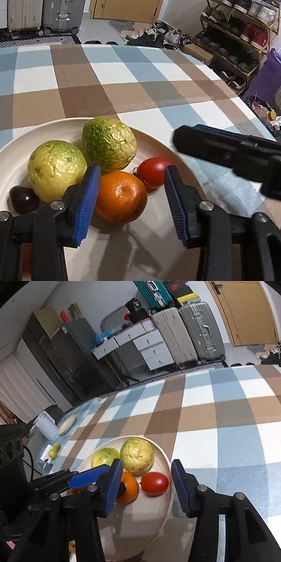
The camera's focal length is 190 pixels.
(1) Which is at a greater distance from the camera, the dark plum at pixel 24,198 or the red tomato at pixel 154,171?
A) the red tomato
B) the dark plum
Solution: A)
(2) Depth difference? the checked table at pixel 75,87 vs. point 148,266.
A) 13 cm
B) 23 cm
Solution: A)
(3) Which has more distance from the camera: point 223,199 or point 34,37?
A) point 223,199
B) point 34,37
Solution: B)
